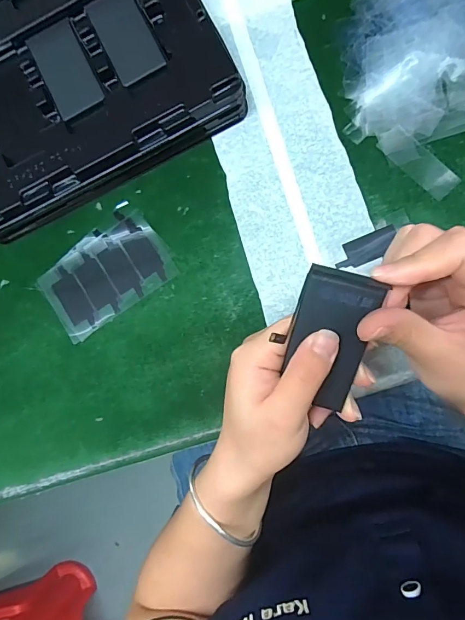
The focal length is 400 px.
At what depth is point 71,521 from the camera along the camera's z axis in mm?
1364

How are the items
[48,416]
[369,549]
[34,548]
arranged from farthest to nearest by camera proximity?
[34,548] → [48,416] → [369,549]

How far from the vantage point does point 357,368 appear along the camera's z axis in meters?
0.213

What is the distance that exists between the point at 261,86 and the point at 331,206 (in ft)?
0.359

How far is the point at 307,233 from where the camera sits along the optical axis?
0.287 m

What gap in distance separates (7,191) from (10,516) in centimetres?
130.4

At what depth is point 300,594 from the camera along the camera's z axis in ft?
0.779

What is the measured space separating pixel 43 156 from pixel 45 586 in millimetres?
1076

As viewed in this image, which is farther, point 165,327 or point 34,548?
point 34,548

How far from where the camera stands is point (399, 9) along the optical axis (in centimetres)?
29.0

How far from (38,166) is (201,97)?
12.6cm

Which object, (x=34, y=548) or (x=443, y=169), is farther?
(x=34, y=548)

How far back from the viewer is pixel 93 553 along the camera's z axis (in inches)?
54.06

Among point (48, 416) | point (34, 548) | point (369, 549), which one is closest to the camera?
point (369, 549)

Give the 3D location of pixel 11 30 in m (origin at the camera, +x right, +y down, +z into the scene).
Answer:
(-0.172, -0.217, 0.310)

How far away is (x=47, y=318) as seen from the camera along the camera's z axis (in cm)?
30.4

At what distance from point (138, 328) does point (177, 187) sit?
0.111m

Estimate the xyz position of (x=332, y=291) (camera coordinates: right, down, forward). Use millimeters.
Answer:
(50, -9, 196)

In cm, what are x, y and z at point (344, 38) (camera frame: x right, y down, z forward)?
(8.4, -20.2, 29.5)

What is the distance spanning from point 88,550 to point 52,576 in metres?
0.412

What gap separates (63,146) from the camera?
0.941 feet

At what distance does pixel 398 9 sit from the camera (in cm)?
29.1

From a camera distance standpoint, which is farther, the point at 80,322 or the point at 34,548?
the point at 34,548
